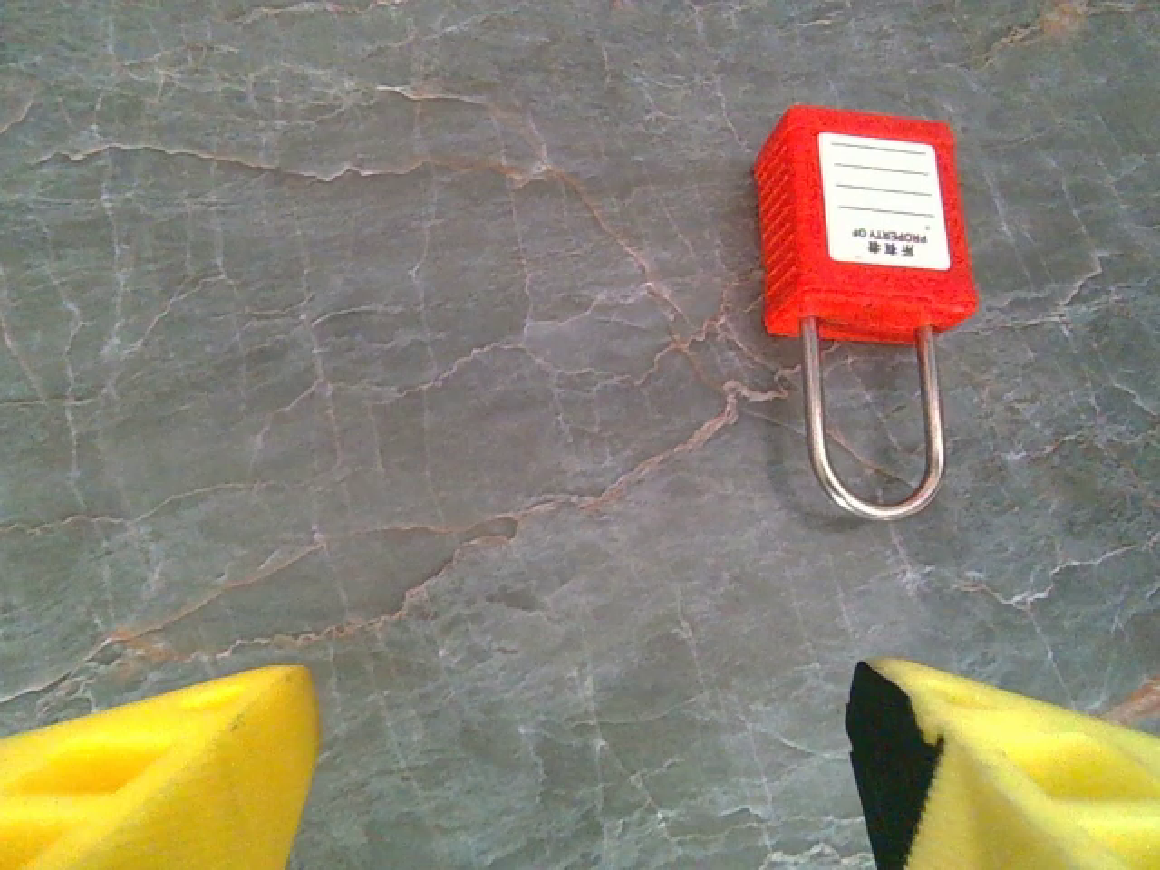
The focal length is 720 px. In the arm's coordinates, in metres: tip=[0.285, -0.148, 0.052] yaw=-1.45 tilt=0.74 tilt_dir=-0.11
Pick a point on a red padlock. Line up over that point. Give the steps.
Red padlock: at (865, 222)
Going straight down, the gripper lands at: (538, 680)
Gap right in the picture: about 0.063 m
Gap up in the picture: about 0.088 m
Picture right, in the arm's axes = (cos(yaw), sin(yaw)) = (cos(-1.45), sin(-1.45)) = (0.121, -0.993)
Picture up, in the arm's axes = (-sin(yaw), cos(yaw)) = (0.993, 0.121)
Move = gap right * picture right + gap up * picture up = 0.063 * (0.121, -0.993) + 0.088 * (0.993, 0.121) = (0.095, -0.052) m
New position = tip + move = (0.285, -0.148) + (0.095, -0.052) = (0.380, -0.200) m
Length of the move = sqrt(0.095^2 + (-0.052)^2) = 0.108 m
Lined up before moving (within 0.02 m)? 0.108 >= 0.02, so no
